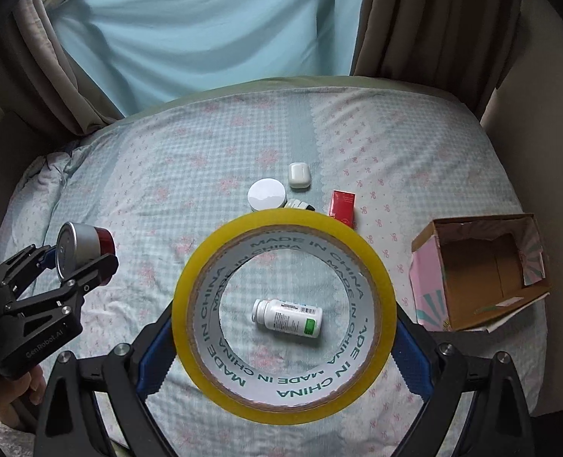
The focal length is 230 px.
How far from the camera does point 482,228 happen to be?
12.57 inches

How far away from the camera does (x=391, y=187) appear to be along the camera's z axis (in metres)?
0.444

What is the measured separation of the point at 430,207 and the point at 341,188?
19.8 centimetres

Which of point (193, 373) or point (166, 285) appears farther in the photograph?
point (166, 285)

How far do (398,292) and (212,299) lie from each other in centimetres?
36.2

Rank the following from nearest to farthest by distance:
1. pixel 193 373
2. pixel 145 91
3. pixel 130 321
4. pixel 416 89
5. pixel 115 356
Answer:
pixel 115 356 < pixel 193 373 < pixel 130 321 < pixel 416 89 < pixel 145 91

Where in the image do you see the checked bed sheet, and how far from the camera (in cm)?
[149,187], 51.6 cm

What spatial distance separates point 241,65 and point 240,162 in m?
0.598

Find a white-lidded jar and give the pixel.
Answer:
[267,195]

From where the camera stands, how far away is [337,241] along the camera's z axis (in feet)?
0.306

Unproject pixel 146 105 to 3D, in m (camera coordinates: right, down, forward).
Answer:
(-0.663, -0.612, 0.891)

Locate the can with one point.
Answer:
[77,249]

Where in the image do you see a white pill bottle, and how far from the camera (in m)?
(287, 318), 0.329 m

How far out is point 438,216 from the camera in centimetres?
40.5

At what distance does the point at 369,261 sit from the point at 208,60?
1.020m

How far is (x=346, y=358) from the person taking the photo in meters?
0.096

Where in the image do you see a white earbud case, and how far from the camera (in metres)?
(300, 175), 0.461 metres

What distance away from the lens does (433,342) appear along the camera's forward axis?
6.8 centimetres

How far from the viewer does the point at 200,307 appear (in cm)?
9.4

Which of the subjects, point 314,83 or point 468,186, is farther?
point 314,83

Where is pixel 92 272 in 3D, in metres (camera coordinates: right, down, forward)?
(-0.141, 0.032, 0.129)

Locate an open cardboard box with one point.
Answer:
(483, 275)

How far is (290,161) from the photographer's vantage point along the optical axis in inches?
19.52
